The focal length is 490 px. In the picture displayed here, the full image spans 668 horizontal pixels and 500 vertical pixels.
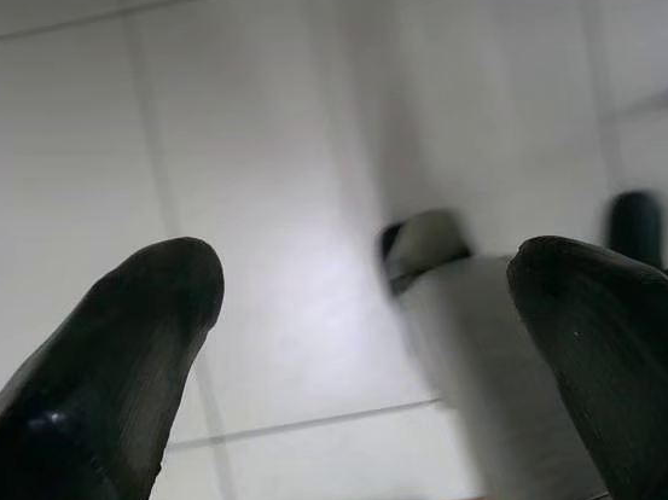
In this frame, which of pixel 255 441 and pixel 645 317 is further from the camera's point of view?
pixel 255 441

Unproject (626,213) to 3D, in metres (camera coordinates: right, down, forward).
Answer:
(0.360, -0.045, 0.603)

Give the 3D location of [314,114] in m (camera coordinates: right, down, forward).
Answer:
(-0.024, -0.173, 0.619)

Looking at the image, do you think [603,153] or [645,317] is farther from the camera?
[603,153]

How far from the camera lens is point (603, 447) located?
0.250ft

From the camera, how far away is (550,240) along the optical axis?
9.2cm

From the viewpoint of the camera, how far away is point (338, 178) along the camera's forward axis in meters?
0.626

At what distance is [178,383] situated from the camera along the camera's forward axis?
0.272 feet

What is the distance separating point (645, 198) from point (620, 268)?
2.072 feet

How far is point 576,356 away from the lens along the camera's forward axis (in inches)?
3.21

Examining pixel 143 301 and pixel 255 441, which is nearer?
pixel 143 301

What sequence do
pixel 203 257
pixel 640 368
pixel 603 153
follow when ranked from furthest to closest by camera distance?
pixel 603 153 → pixel 203 257 → pixel 640 368

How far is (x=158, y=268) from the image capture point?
0.270 ft

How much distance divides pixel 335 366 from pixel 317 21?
445mm

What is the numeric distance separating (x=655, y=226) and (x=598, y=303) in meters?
0.637

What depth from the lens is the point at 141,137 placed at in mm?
635

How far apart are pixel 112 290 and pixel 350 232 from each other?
562 mm

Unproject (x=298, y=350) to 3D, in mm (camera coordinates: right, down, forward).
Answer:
(-46, 133, 655)

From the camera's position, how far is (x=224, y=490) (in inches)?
26.79

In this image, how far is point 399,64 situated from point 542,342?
57.5cm

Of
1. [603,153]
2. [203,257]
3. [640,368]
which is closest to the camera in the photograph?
[640,368]

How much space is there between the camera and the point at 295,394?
0.661 metres

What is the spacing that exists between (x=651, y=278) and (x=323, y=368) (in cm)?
60.6
